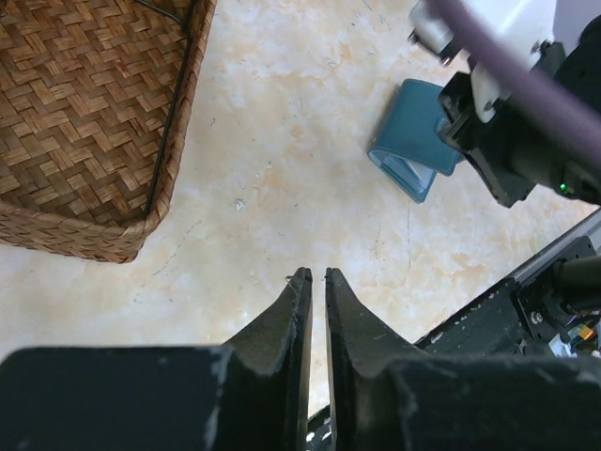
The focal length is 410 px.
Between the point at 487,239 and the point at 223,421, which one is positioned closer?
the point at 223,421

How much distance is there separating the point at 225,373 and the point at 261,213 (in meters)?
0.273

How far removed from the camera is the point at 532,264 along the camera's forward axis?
0.469 meters

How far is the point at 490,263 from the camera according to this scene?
43.2 cm

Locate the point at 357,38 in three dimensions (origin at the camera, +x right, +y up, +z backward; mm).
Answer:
(57, 188, -403)

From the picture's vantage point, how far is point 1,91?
0.243 meters

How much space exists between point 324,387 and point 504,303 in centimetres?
23.9

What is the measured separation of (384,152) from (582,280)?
279 mm

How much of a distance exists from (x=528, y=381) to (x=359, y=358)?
44mm

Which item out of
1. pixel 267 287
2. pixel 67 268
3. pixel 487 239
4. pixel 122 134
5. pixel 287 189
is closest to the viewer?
pixel 67 268

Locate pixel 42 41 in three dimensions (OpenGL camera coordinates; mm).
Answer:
(-162, 115, -260)

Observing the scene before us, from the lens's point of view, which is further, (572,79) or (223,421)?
(572,79)

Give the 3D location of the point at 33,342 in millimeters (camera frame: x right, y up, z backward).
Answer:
(-146, -64, -227)

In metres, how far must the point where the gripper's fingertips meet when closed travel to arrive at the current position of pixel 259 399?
0.102

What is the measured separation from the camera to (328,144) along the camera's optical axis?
0.356 meters

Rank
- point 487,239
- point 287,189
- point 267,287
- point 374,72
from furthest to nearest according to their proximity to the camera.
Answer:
point 487,239
point 374,72
point 287,189
point 267,287

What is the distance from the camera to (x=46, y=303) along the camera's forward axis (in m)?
0.233

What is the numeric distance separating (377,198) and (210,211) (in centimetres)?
15.8

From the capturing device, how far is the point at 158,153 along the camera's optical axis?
28.0 centimetres

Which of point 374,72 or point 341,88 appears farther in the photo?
point 374,72

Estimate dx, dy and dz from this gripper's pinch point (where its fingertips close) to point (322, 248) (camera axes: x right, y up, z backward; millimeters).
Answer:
(12, 1, -182)

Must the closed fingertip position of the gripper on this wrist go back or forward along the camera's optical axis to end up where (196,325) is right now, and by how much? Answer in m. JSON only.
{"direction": "forward", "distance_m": 0.121}

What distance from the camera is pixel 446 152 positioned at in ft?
1.168

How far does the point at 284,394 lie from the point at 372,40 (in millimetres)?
412

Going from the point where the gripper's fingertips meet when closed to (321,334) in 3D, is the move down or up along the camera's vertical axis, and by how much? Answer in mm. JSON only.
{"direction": "down", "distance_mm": 65}

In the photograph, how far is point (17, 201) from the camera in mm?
236

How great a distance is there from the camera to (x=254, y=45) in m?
0.341
